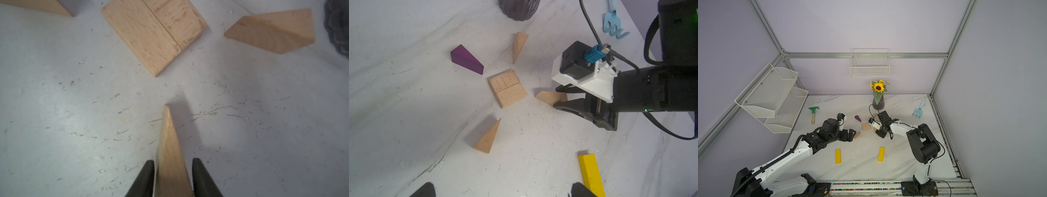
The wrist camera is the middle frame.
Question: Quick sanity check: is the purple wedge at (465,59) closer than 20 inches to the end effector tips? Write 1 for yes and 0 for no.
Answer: 1

